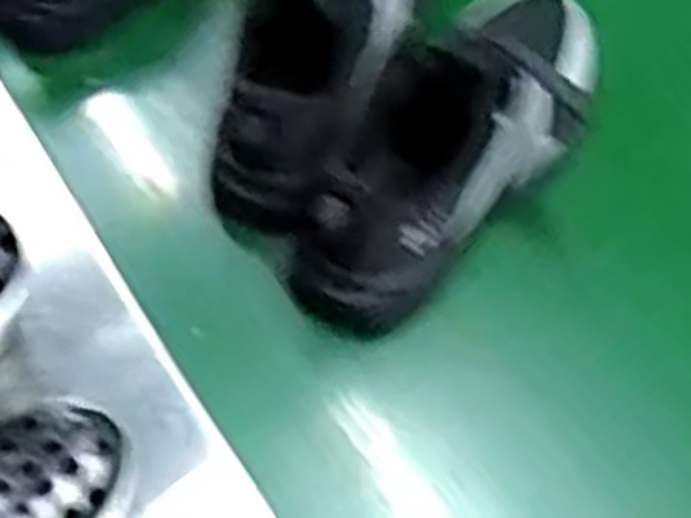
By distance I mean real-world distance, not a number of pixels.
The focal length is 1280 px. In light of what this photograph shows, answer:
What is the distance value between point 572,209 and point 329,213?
16.8cm

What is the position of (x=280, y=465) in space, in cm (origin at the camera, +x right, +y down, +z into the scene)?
(-3.4, 10.7, 66.6)

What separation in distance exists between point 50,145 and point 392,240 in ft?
1.040

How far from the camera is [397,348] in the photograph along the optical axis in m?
0.674

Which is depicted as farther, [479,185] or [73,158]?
[73,158]

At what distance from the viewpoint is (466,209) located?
0.662m

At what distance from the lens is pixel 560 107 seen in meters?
0.681

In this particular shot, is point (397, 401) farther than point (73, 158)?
No

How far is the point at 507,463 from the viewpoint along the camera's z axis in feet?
2.107

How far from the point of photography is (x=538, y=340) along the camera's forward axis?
66.4 cm

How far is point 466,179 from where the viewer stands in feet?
2.152

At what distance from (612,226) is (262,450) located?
224 millimetres

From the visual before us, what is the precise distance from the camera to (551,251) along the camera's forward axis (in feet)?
2.269

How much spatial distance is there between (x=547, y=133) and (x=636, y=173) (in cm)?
8.4

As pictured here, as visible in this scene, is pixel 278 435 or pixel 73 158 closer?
pixel 278 435

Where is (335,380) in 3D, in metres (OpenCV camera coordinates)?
(-0.006, 0.063, 0.672)

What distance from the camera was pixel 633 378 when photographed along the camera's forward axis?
0.656m

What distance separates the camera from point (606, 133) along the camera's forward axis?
755 mm

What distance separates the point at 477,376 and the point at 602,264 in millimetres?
94

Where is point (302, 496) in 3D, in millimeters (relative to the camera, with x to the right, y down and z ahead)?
(-22, 122, 659)

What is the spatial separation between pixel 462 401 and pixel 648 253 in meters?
0.133
